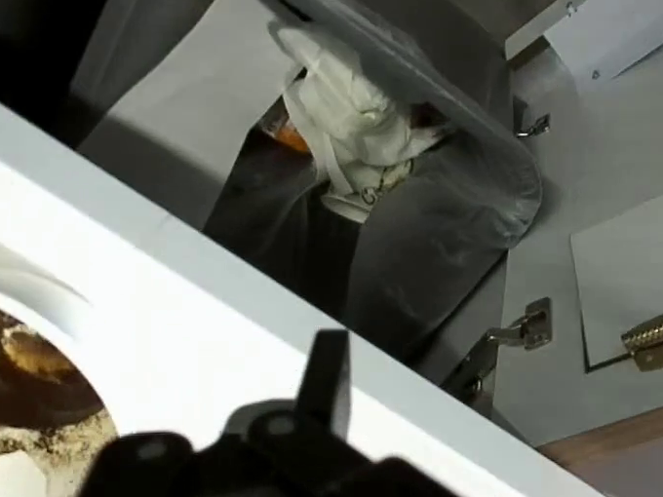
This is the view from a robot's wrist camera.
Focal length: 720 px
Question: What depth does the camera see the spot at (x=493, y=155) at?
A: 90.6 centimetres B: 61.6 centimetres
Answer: B: 61.6 centimetres

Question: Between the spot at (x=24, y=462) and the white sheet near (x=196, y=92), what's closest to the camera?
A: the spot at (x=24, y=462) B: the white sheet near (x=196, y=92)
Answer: A: the spot at (x=24, y=462)

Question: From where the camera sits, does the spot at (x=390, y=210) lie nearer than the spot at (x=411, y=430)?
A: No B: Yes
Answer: A: No

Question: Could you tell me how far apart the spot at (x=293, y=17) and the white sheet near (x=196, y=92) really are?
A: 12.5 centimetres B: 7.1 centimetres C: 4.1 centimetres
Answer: A: 12.5 centimetres

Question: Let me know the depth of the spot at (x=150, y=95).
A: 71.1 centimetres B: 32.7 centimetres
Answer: A: 71.1 centimetres

